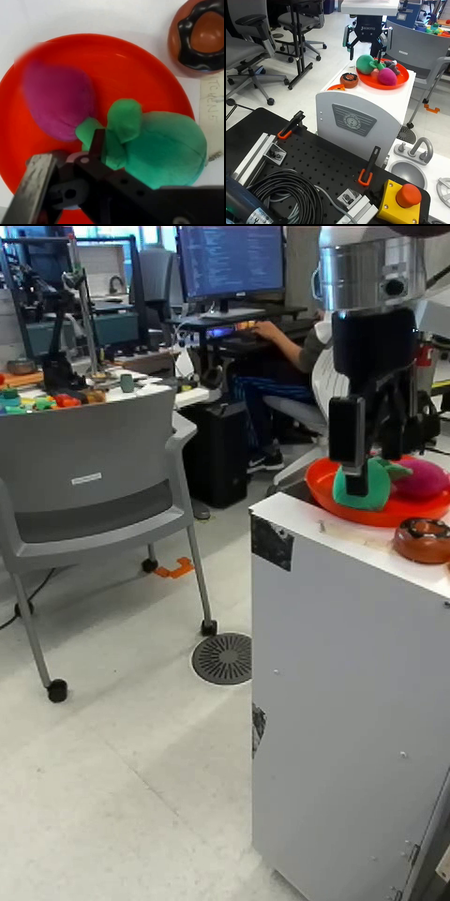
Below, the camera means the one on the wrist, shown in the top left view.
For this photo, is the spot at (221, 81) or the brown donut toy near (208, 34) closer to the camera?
The brown donut toy near (208, 34), by the look of it.
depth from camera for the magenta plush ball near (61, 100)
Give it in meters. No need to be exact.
The depth is 0.17 meters.
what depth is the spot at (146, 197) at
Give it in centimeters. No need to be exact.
Estimated at 8 centimeters.
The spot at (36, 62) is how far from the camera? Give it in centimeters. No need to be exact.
The depth is 20 centimeters.
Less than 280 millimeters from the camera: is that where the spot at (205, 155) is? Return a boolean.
true
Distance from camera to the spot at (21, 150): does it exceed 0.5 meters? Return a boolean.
false
